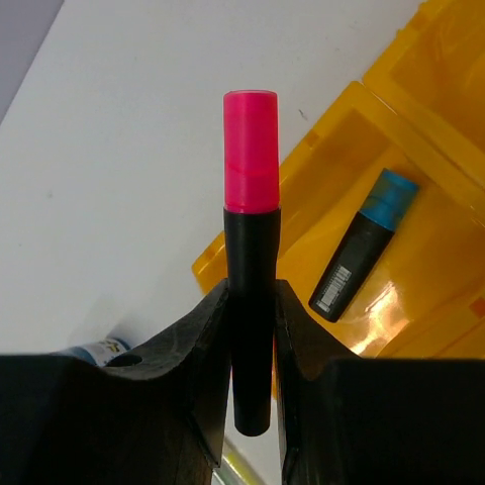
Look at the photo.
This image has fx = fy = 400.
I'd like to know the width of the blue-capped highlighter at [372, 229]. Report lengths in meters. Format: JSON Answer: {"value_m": 0.025}
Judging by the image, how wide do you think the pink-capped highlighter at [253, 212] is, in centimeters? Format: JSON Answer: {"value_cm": 1.4}
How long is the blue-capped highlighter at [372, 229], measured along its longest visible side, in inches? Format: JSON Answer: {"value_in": 4.0}
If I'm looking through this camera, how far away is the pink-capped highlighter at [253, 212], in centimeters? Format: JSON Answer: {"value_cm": 10.8}
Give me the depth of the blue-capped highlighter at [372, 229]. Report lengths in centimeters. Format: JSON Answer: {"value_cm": 24.5}
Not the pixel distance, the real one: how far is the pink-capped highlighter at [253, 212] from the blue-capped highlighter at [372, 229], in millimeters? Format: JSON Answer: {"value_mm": 154}
